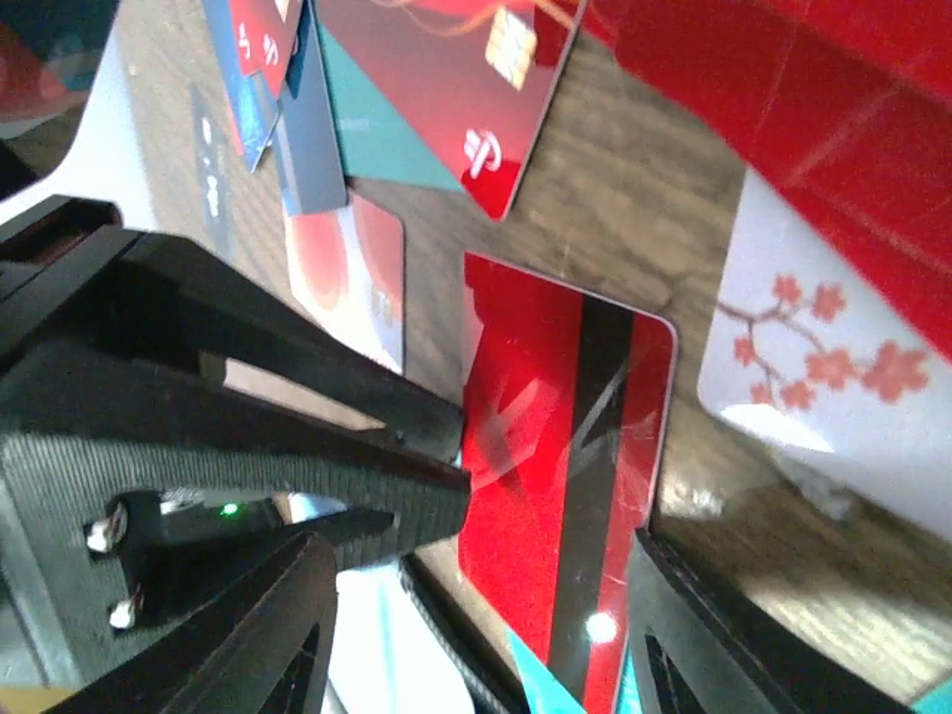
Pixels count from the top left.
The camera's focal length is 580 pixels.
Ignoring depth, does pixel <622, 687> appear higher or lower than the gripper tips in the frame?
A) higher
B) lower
B)

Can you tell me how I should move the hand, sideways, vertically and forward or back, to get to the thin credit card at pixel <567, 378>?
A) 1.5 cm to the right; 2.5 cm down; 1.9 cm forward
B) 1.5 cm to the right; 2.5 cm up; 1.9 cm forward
B)

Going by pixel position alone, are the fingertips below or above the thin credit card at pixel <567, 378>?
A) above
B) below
B)

